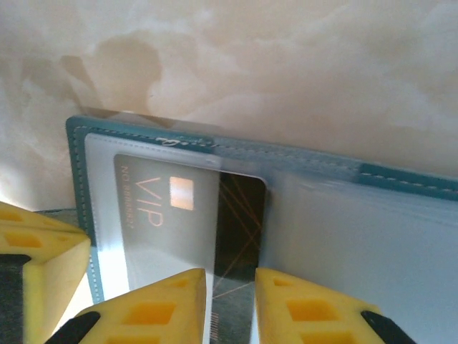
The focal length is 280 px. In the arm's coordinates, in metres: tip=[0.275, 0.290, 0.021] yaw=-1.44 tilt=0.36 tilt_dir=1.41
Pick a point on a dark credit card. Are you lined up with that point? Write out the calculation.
Dark credit card: at (240, 215)
Where the gripper would land: (234, 275)
Offset right in the picture: about 0.001 m
Offset up in the picture: about 0.024 m
Picture right, in the arm's axes = (cos(yaw), sin(yaw)) = (cos(-1.44), sin(-1.44)) = (0.130, -0.991)
Picture up, in the arm's axes = (-sin(yaw), cos(yaw)) = (0.991, 0.130)
Move = offset right * picture right + offset up * picture up = 0.001 * (0.130, -0.991) + 0.024 * (0.991, 0.130) = (0.024, 0.002) m
Target = tip + move = (0.275, 0.290) + (0.024, 0.002) = (0.299, 0.292) m
Distance to move = sqrt(0.024^2 + 0.002^2) = 0.024 m
Lined up (within 0.02 m)? 0.024 >= 0.02, so no
